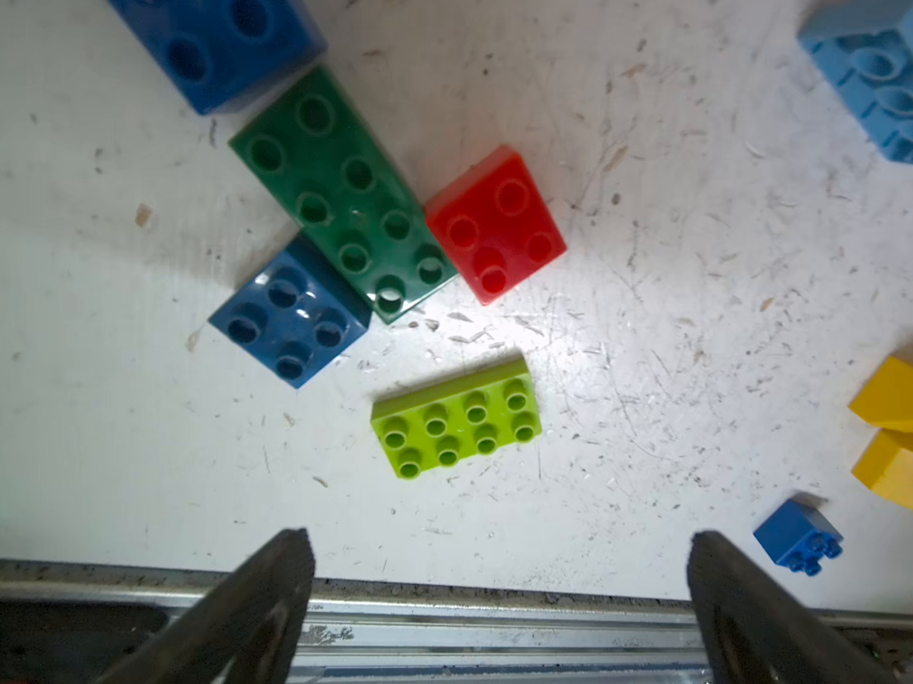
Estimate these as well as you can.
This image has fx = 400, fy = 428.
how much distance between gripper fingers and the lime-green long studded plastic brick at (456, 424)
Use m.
0.065
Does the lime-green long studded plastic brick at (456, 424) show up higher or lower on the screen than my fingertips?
higher
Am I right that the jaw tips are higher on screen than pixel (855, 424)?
no
